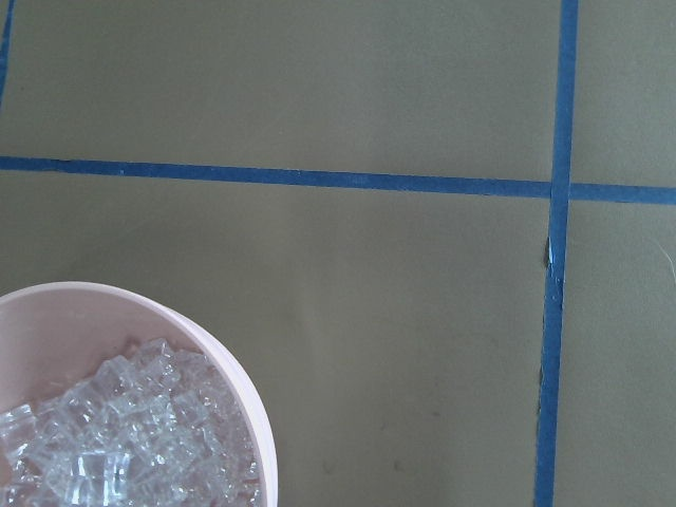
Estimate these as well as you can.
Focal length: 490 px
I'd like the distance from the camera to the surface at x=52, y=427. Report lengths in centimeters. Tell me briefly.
Its depth is about 27.9 cm.
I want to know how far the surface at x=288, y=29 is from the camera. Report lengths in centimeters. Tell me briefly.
33.4 cm from the camera.
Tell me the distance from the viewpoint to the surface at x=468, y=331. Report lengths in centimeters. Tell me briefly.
29.4 cm from the camera.
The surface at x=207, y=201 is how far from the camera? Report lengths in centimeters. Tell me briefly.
Looks like 33.0 cm.
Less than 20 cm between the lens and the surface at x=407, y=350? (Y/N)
N.
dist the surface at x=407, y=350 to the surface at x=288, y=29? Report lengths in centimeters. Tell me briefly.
~22.9 cm
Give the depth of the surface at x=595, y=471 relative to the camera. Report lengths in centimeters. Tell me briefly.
I'd estimate 27.5 cm.
